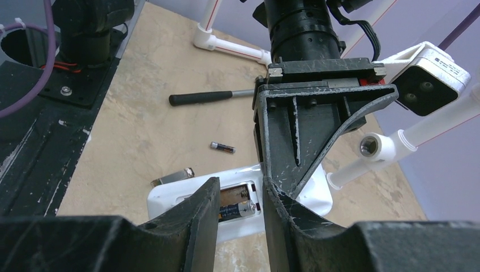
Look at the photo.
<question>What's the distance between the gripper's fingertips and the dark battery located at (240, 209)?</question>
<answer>3.1 centimetres</answer>
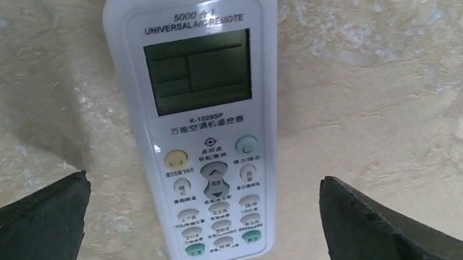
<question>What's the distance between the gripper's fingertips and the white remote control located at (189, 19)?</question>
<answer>6.8 centimetres</answer>
